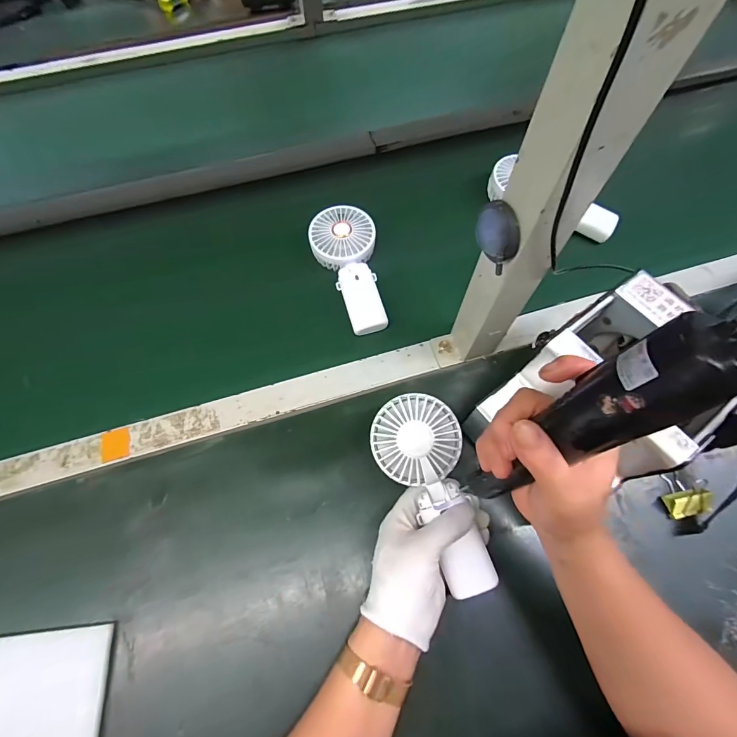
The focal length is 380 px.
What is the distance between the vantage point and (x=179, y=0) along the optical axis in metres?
0.745

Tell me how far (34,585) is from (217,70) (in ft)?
2.883

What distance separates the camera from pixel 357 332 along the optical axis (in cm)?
47.7

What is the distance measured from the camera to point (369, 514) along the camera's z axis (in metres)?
0.406

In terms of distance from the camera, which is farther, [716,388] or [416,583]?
[416,583]

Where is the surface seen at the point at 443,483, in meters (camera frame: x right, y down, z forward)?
(0.071, 0.107, 0.366)

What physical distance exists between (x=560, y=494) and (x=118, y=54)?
1.018 m

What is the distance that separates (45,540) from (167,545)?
0.395ft

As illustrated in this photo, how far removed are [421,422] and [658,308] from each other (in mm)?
221

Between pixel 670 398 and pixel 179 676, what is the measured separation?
1.419ft

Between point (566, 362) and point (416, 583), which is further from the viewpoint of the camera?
point (416, 583)

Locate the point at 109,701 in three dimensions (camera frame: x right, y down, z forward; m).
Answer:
(-0.225, 0.287, 0.341)

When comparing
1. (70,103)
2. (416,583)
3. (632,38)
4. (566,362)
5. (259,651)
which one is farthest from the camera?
(70,103)

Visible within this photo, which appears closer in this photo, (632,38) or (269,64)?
(632,38)

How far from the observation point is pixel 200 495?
1.333 feet

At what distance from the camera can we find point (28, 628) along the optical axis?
0.348m

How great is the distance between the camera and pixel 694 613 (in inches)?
14.27

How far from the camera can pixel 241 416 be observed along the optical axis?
437 mm

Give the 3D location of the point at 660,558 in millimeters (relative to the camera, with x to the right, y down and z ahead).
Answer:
(281, 182, 379)

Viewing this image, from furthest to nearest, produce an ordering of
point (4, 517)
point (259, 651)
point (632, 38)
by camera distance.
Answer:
point (4, 517), point (259, 651), point (632, 38)

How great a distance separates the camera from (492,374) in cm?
47.1

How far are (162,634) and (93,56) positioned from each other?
957 millimetres

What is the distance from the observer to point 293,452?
16.82 inches
